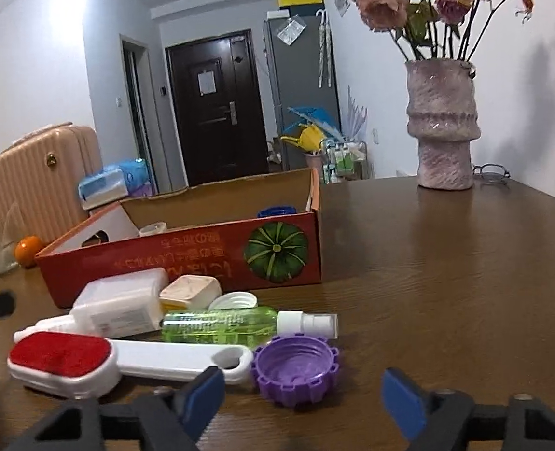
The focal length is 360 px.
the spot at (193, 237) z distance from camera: 0.333 metres
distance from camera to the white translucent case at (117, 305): 0.286 metres
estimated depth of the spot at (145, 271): 0.337 metres
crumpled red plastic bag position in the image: not found
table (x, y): (496, 288)
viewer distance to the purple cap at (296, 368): 0.210 metres
